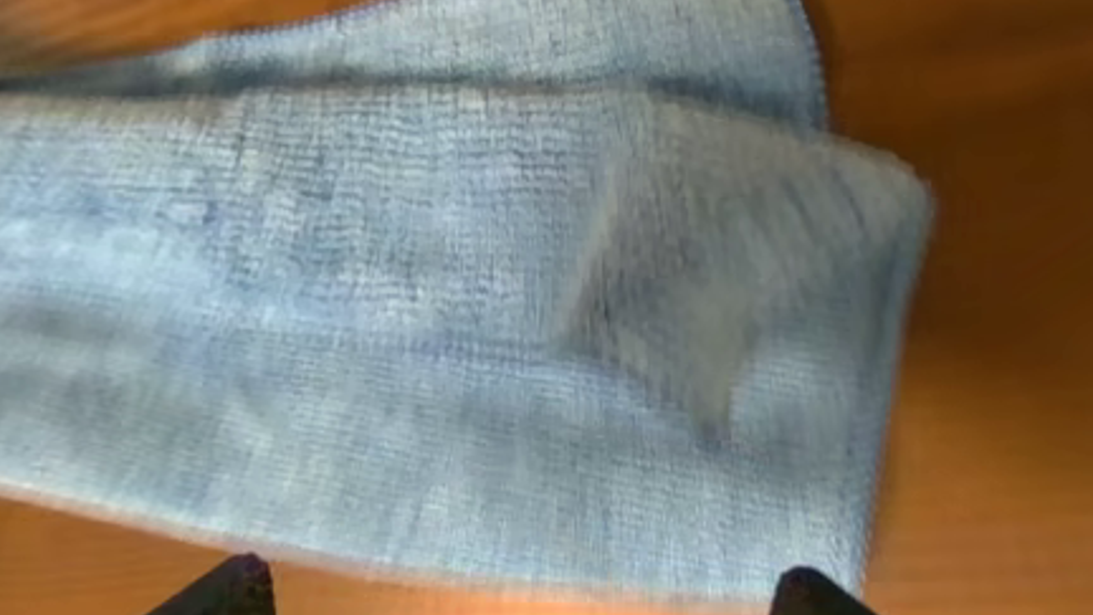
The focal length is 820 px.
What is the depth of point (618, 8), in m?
0.18
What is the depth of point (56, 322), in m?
0.23
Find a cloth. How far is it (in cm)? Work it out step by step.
Position in the image: (401, 287)
Opposite edges: (296, 26), (380, 573)
Span in the image = sqrt((380 - 296)^2 + (573 - 26)^2) = 553 px
Physical span ≈ 14.0 cm
Distance from the camera = focal length * physical span / span in the image = 820 * 14.0 / 553 = 20.8 cm
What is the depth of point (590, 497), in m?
0.18
